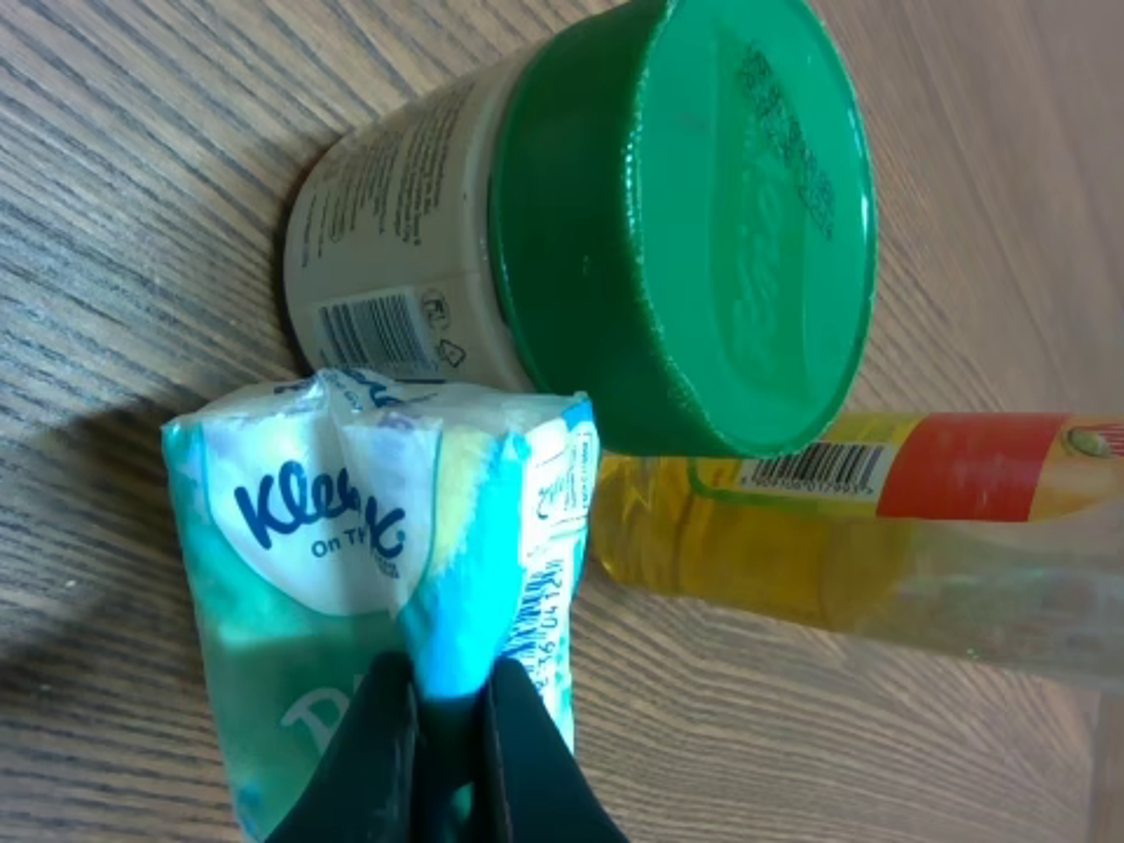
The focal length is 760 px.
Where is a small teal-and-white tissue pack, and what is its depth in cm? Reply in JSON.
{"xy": [382, 495], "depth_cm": 8.4}
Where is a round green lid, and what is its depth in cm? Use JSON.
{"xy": [684, 186], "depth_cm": 9.2}
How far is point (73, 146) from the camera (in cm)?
12.3
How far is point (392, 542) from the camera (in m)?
0.08
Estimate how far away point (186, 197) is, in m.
0.14
